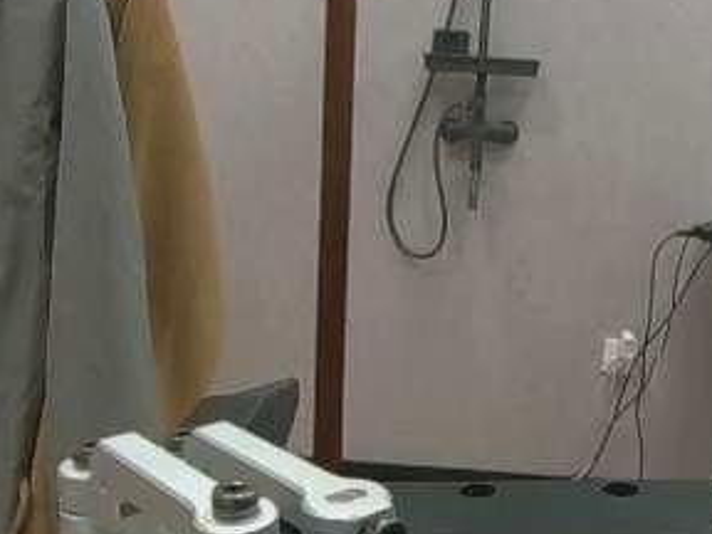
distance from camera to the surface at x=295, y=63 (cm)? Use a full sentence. Relative to the camera, the surface at x=295, y=63 sits at a depth of 248.6 centimeters.
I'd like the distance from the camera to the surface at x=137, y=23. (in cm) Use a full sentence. The range from the camera to the surface at x=137, y=23 is 98.3 centimeters.
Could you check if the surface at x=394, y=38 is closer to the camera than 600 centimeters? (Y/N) Y
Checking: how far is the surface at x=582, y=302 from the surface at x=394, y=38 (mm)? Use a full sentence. The distance separating the surface at x=582, y=302 and the surface at x=394, y=38 is roughly 829 millimeters.
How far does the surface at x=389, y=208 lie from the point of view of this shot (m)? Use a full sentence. The depth of the surface at x=389, y=208 is 2.517 meters.
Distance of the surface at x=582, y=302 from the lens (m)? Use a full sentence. The surface at x=582, y=302 lies at roughly 2.481 meters from the camera.
